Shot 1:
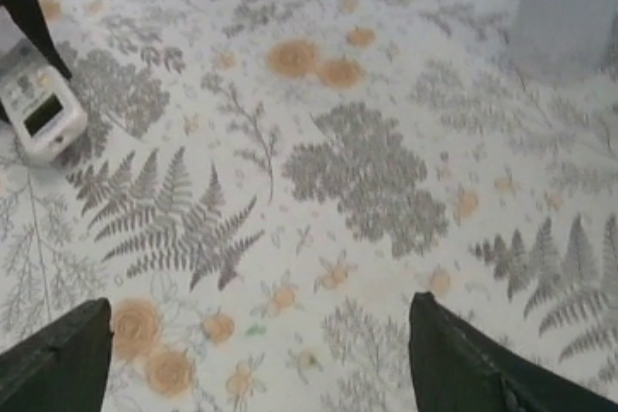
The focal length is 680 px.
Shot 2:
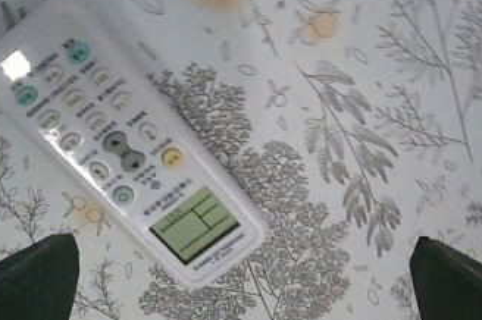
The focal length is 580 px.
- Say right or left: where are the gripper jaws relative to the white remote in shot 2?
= right
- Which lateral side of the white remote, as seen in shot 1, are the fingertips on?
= right
